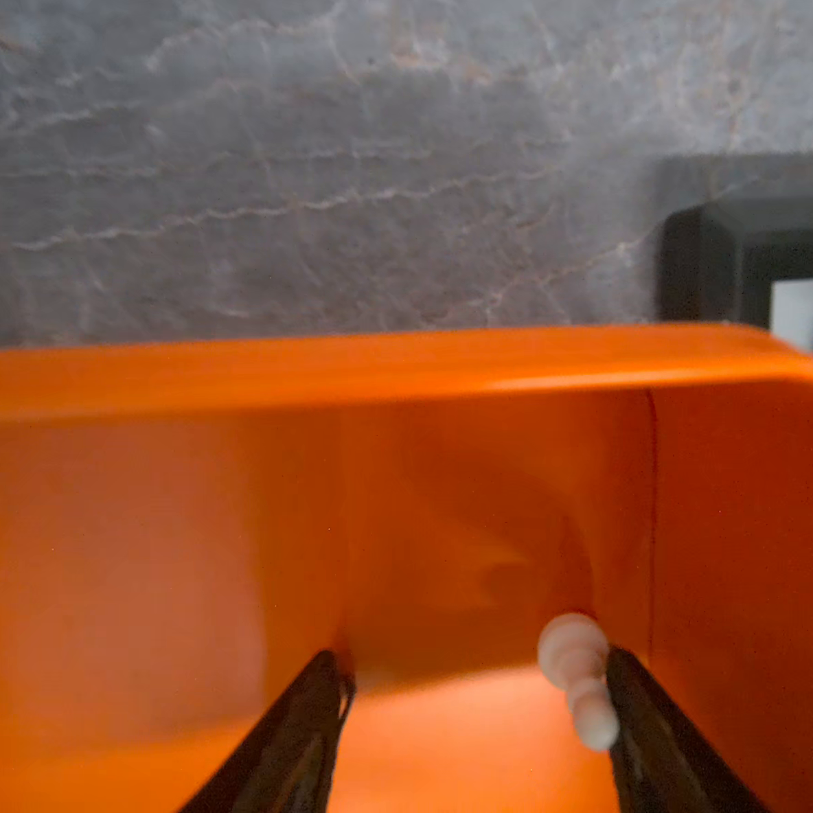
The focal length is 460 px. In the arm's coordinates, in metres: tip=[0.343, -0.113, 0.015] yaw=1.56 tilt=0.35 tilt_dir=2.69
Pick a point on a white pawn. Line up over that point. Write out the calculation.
White pawn: at (574, 677)
Going straight down, the gripper lands at: (466, 651)
Gap right in the image ≈ 0.019 m
Gap up in the image ≈ 0.002 m
Image right, in the arm's axes = (cos(yaw), sin(yaw)) = (cos(1.56), sin(1.56)) = (0.011, 1.000)
Image up, in the arm's axes = (-sin(yaw), cos(yaw)) = (-1.000, 0.011)
Move = gap right × image right + gap up × image up = 0.019 × (0.011, 1.000) + 0.002 × (-1.000, 0.011) = (-0.002, 0.019) m
New position = tip + move = (0.343, -0.113) + (-0.002, 0.019) = (0.341, -0.094) m
Distance to move = √((-0.002)² + 0.019²) = 0.019 m
Already lined up (within 0.02 m)? 0.019 < 0.02, so yes
